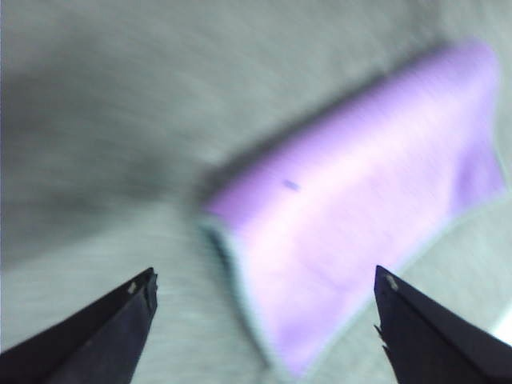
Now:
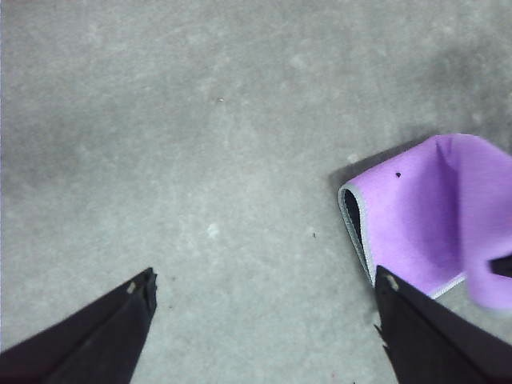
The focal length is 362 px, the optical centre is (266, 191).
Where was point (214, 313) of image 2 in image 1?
out of view
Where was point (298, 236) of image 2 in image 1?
hidden
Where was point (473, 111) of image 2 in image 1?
[383, 65]
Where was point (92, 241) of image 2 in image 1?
out of view
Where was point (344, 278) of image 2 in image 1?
[218, 344]
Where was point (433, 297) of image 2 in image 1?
[337, 328]
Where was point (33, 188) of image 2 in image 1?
out of view
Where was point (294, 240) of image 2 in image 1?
hidden
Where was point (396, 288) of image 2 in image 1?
on the gripper
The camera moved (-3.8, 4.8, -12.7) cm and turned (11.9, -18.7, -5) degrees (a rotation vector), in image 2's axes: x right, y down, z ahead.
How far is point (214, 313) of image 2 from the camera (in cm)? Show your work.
In image 1: out of view, so can't triangulate
Depth by eye ≈ 27.2 cm
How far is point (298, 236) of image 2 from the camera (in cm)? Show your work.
In image 1: hidden, so can't triangulate
Depth by eye ≈ 28.8 cm
